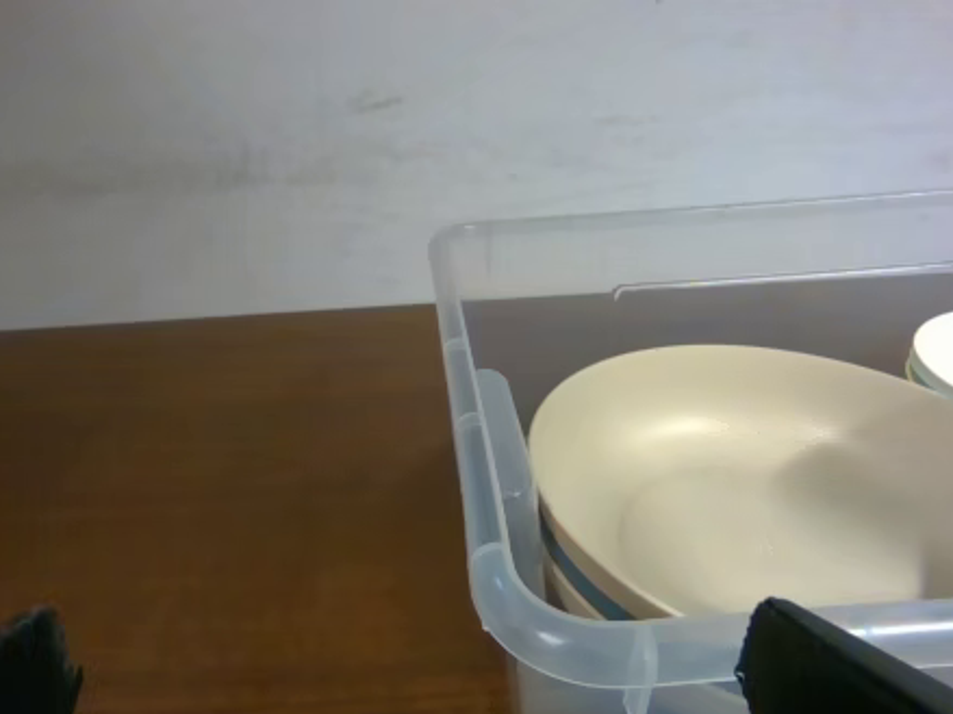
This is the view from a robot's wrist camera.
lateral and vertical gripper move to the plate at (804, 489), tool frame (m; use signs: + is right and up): [0.18, -0.11]
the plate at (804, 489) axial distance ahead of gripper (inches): 8
